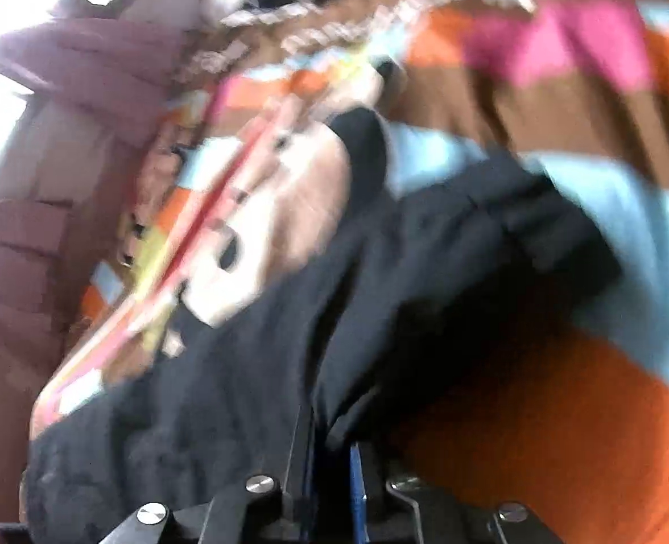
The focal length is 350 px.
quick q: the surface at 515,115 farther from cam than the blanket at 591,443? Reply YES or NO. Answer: YES
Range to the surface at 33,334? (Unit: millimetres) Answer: It's about 719 millimetres away.
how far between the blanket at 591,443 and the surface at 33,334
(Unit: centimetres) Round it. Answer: That's roughly 115 centimetres.
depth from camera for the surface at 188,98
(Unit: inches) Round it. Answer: Its depth is about 28 inches.
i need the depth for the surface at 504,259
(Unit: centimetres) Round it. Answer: Depth: 11 centimetres.
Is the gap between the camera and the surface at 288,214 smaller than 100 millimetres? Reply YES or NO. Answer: NO
